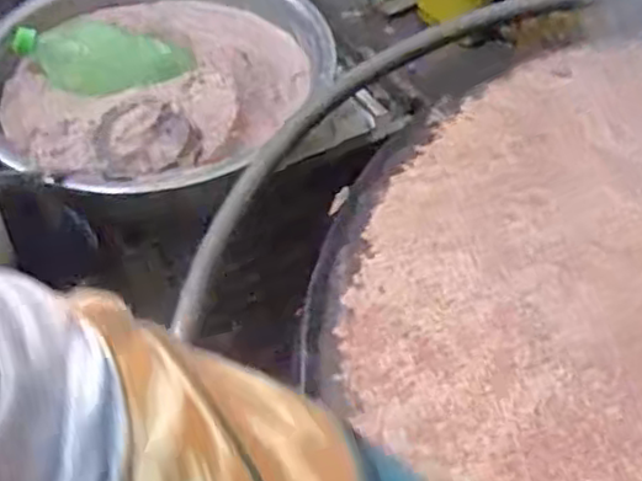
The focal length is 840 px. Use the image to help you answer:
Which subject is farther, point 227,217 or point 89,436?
point 227,217

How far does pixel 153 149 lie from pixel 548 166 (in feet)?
1.54

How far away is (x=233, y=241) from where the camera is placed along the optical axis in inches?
41.81

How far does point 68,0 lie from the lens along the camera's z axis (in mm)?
1055

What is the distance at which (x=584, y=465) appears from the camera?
1.492 ft

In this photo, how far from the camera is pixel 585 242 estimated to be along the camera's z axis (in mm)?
547

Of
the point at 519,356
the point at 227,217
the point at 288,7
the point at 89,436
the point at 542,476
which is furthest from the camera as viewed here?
the point at 288,7

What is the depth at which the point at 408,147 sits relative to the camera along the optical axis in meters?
0.60

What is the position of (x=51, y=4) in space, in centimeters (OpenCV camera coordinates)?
(-34.9, -30.6, 105.2)

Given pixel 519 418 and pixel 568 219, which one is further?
pixel 568 219

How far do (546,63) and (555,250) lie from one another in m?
0.19

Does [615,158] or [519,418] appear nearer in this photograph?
[519,418]

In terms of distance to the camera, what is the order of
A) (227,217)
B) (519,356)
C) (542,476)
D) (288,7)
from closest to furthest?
(542,476)
(519,356)
(227,217)
(288,7)

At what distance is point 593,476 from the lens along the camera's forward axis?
451 millimetres

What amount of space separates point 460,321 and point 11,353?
0.33 meters

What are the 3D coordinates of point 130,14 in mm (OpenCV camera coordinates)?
(-250, -298, 1076)

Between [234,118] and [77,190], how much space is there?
0.23 metres

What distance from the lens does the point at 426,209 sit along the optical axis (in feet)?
1.87

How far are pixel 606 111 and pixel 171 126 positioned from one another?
483mm

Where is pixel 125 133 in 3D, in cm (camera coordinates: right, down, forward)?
(-21.8, -12.0, 91.5)

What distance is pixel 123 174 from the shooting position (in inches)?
34.79

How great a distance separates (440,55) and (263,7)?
238 mm

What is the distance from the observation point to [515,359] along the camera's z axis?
49.4cm
